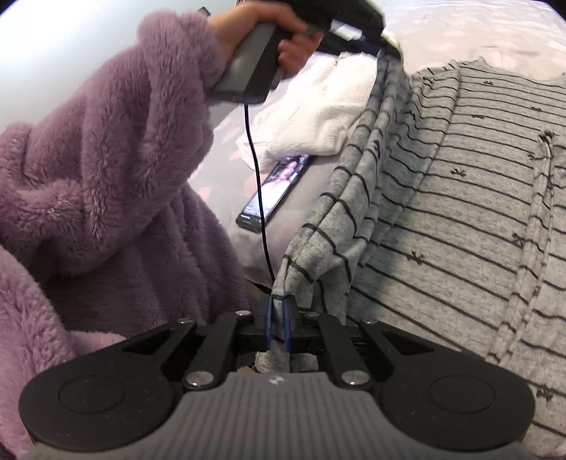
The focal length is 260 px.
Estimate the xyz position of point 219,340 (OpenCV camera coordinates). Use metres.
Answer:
(-0.018, 0.031, 0.075)

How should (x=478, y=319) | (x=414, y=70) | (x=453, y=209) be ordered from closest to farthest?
1. (x=478, y=319)
2. (x=453, y=209)
3. (x=414, y=70)

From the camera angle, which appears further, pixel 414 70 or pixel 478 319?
pixel 414 70

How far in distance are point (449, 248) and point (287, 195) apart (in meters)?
0.25

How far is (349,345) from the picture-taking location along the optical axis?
0.07 metres

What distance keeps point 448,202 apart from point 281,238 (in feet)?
0.69

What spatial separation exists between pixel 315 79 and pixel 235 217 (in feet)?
1.28

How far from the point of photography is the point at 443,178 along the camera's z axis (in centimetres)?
25.2

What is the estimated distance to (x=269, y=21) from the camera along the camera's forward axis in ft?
0.56

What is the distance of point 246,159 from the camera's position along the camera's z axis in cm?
54.9

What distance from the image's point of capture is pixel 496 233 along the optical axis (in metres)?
0.18

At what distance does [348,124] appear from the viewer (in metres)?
0.39

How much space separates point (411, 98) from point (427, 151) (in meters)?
0.10

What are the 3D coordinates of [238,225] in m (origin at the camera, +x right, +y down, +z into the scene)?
(-0.064, -0.020, 0.423)

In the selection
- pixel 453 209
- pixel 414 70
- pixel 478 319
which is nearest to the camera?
pixel 478 319

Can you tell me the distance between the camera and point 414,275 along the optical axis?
8.65 inches

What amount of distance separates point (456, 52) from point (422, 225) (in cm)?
48.2

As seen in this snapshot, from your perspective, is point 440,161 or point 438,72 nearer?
point 440,161

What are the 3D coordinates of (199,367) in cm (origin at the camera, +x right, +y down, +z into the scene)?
(-2.0, 3.3, 6.0)

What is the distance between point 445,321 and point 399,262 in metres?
0.08

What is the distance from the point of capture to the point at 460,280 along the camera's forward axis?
0.619 feet

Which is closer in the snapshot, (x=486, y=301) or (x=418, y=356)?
(x=418, y=356)

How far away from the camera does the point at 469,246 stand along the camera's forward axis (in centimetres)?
19.7
